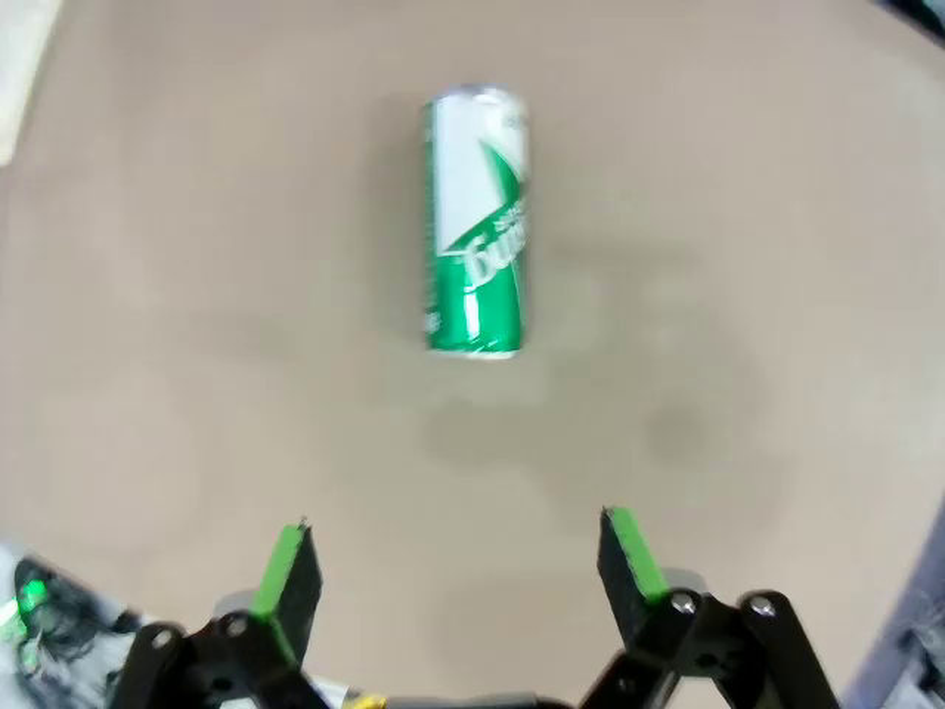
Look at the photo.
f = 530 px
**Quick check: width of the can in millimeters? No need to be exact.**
49

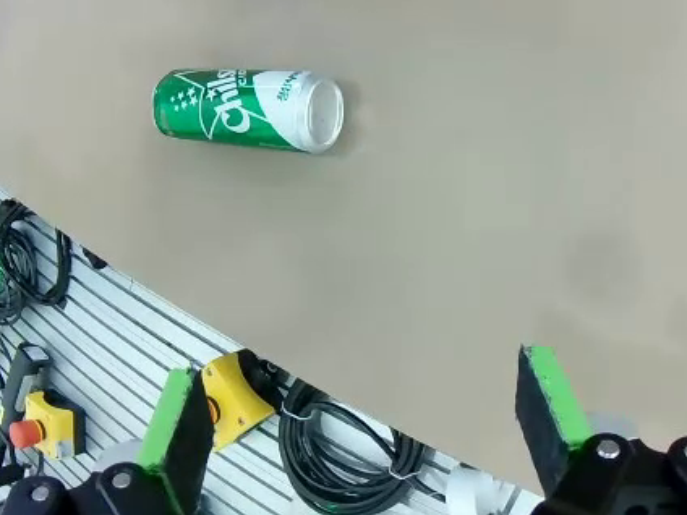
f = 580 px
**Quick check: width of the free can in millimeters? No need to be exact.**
50

